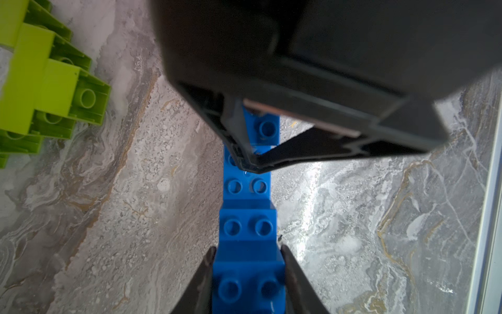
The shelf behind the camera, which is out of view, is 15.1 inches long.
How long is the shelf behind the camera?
15.1 inches
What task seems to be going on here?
The gripper seems to be handling or assembling toy building bricks.
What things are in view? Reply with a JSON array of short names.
["blue toy bricks", "lime-green toy bricks", "black gripper", "marble-patterned surface"]
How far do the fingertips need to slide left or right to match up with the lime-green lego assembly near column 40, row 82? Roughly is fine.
13 centimeters to the left
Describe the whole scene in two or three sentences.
A black gripper reaches over a grey, marble-patterned surface with brown veins. A chain of blue toy building bricks runs down the middle of the view, with its near end between two dark fingertips at the bottom. A cluster of lime-green bricks sits at the upper left.
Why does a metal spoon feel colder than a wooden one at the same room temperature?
Metal conducts heat away from your hand faster than wood does.
